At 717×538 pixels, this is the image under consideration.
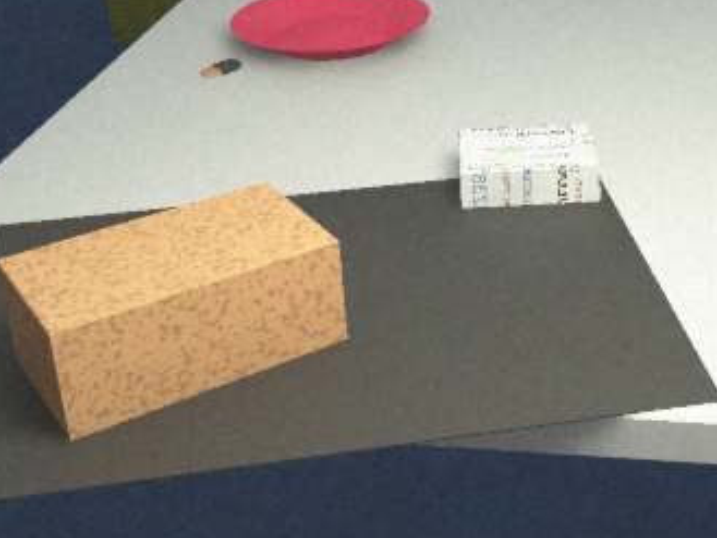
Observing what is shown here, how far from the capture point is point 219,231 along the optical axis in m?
0.747

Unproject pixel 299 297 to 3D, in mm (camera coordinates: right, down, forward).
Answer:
(-31, 15, 732)

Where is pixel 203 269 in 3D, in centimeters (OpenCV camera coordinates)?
(-7.8, -0.1, 71.2)

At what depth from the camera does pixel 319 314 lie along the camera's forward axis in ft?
2.437

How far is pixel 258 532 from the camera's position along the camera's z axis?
1.846m

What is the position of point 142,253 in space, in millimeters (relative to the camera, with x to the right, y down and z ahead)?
(-111, -9, 732)

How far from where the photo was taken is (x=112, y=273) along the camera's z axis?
0.716m

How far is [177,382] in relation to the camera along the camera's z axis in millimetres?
717

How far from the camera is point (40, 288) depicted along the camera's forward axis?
708 millimetres

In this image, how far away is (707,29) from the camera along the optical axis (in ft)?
3.765

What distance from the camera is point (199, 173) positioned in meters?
0.964

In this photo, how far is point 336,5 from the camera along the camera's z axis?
48.43 inches

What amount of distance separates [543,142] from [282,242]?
24.7 cm
